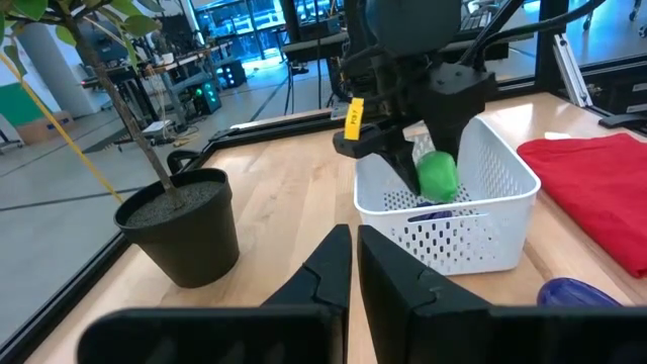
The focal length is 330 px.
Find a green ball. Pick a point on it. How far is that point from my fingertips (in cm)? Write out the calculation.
Where the fingertips would meet: at (356, 242), depth ≈ 11.0 cm
Green ball: at (437, 166), depth ≈ 34.0 cm
Ahead = object depth − fingertip depth = 34.0 − 11.0 = 23.0 cm
Right of the fingertips ≈ 10.5 cm
Down from the fingertips ≈ -3.9 cm
Distance = √(ahead² + right² + down²) = √(23.0² + 10.5² + (-3.9)²) = 25.6 cm
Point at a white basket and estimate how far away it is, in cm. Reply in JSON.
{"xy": [468, 243], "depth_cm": 27.4}
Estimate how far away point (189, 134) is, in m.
3.59
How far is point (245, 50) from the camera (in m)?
4.30
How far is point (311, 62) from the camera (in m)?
1.21
